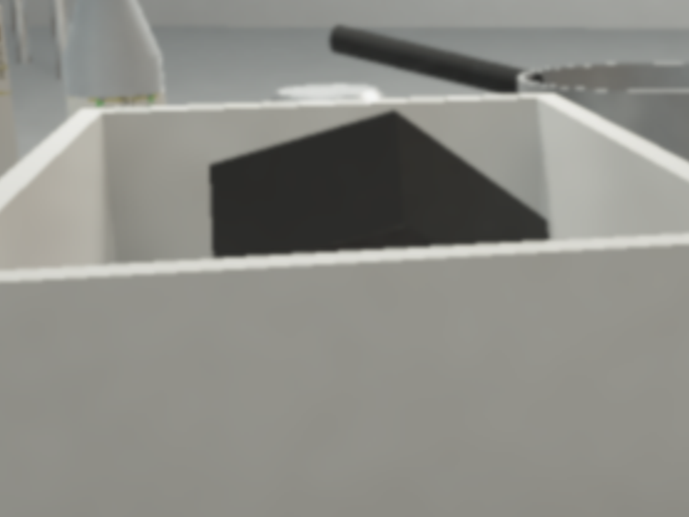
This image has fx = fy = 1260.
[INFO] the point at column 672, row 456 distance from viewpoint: 0.366 metres
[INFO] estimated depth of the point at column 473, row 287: 0.350 metres
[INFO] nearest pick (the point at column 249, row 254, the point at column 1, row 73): the point at column 249, row 254
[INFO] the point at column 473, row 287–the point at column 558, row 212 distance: 0.331 metres
